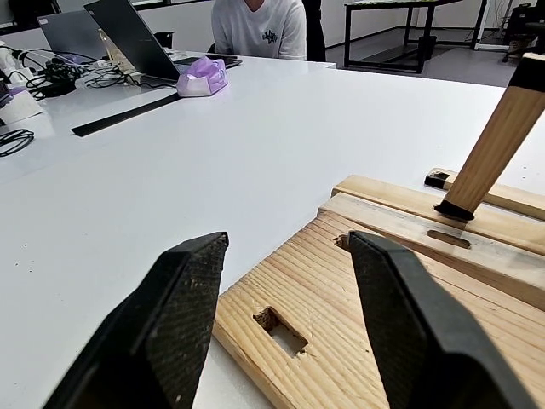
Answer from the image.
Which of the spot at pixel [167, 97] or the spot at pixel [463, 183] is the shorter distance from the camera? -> That would be the spot at pixel [463, 183].
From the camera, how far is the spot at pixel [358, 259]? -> 0.090m or so.
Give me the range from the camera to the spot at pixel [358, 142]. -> The spot at pixel [358, 142] sits about 0.387m away.
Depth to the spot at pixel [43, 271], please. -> I'd estimate 0.248m.
